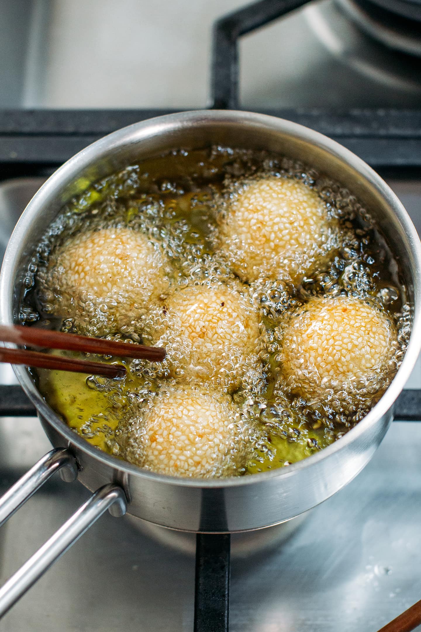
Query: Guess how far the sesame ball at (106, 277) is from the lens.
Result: 0.334m
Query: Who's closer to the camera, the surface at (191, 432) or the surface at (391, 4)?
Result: the surface at (191, 432)
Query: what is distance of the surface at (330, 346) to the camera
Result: 0.316m
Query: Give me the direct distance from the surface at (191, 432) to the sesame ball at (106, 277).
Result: 0.075m
